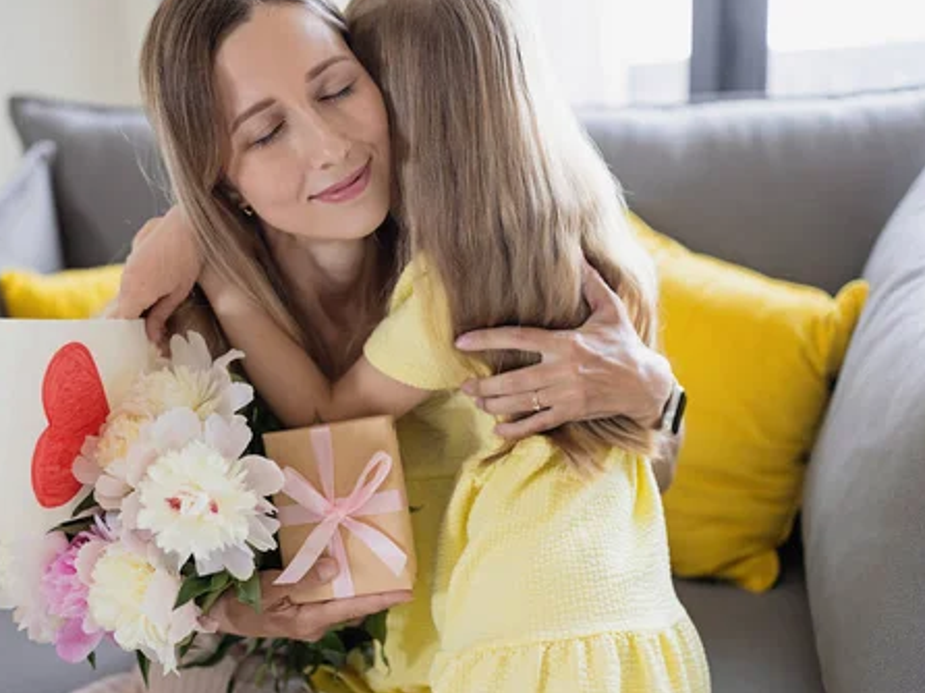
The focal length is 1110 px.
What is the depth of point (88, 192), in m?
1.785
